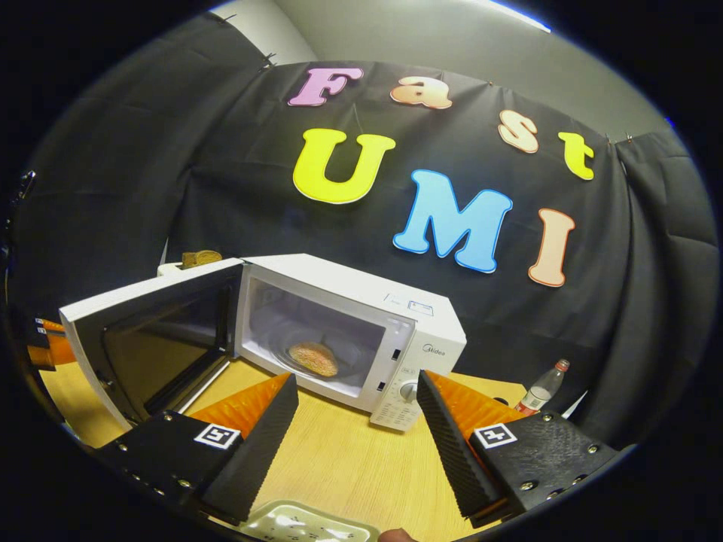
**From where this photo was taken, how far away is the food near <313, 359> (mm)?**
436 mm

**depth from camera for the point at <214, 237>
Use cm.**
81.7 cm

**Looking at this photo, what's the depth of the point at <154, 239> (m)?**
0.728 m

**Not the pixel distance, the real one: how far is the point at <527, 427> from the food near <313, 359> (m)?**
0.431 m

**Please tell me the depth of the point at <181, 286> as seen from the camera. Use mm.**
253 mm

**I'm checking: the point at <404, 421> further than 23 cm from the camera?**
yes

